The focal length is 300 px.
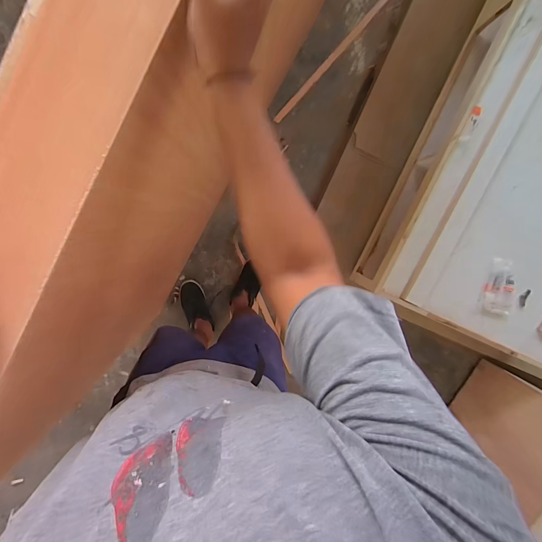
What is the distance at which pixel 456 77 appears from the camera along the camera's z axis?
114.0cm

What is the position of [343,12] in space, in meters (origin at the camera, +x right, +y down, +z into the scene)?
(0.296, -1.054, 1.222)

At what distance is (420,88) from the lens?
4.098 ft

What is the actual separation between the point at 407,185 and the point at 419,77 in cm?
48.3

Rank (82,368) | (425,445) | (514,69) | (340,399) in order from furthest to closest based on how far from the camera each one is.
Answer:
(514,69) → (82,368) → (340,399) → (425,445)

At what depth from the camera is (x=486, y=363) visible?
1483 millimetres

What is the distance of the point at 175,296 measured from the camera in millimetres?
1309

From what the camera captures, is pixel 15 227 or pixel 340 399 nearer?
pixel 340 399

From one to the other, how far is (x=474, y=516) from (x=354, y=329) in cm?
13.3

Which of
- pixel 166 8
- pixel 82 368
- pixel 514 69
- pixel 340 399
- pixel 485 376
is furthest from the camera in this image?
pixel 485 376

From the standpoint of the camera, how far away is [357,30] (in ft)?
4.062

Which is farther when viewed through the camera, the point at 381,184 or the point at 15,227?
the point at 381,184

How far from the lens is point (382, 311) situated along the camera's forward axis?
30.1cm

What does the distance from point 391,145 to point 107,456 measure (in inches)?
54.65

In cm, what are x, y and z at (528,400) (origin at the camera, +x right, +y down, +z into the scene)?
(107.1, 53.9, 124.4)

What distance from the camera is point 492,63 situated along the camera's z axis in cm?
93.2

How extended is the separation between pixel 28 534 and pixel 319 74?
1.487 metres

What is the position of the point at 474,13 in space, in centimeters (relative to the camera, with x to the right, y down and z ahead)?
(79.2, -100.2, 116.6)

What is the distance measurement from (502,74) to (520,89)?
0.096 meters

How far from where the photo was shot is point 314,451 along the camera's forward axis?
0.208m

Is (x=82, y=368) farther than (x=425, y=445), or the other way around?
(x=82, y=368)

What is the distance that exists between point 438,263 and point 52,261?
3.464 feet

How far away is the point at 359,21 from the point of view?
4.040ft
